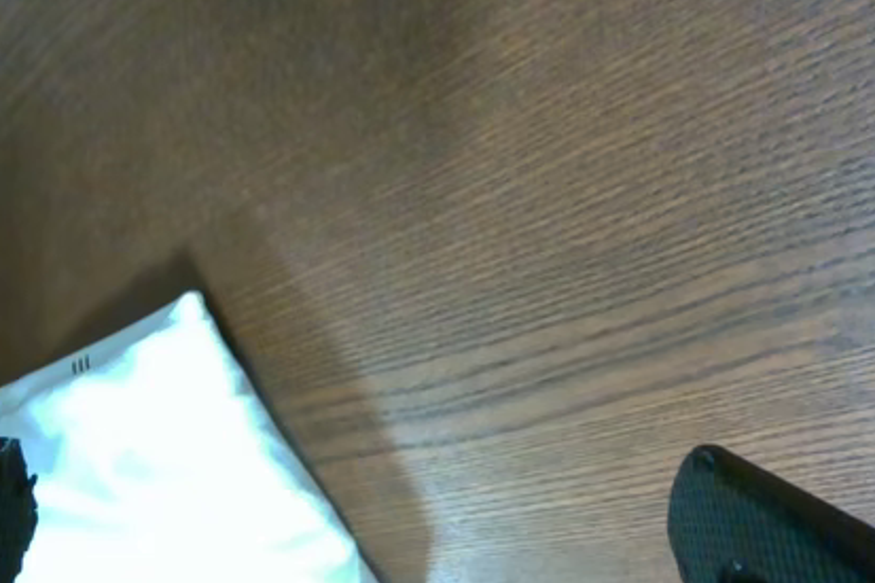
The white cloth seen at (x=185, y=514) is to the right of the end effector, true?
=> No
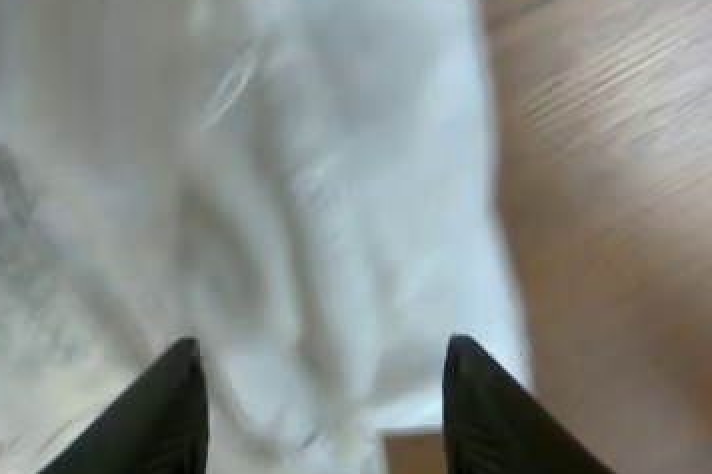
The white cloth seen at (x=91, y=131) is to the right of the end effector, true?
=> No
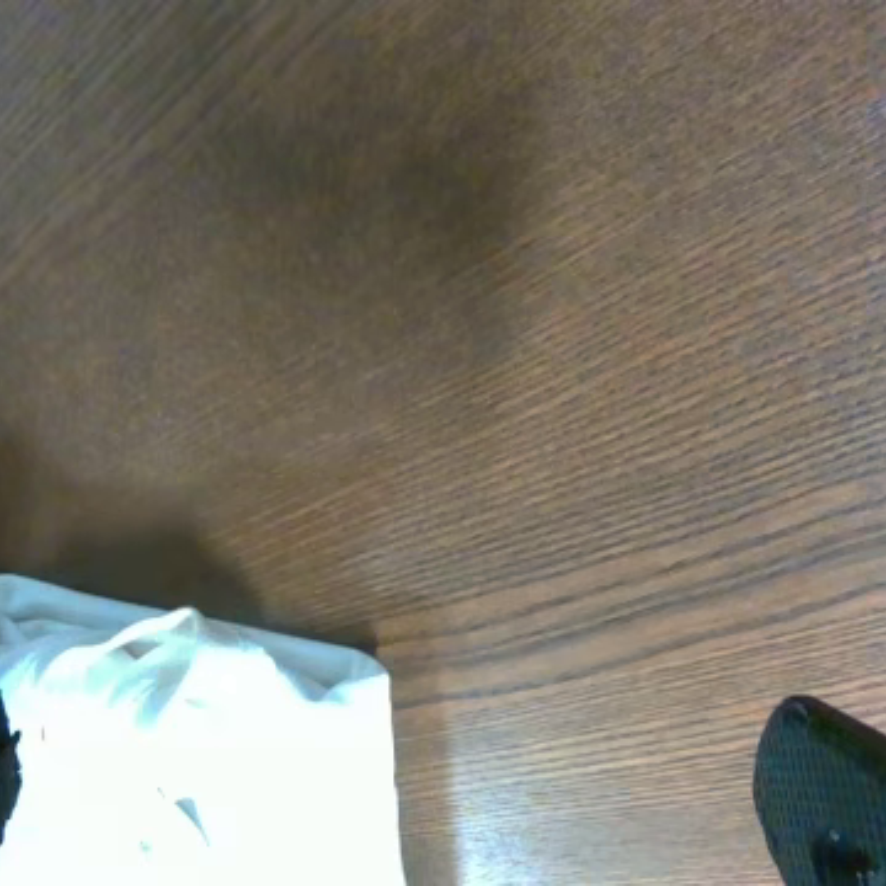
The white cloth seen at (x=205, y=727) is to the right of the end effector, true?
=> No
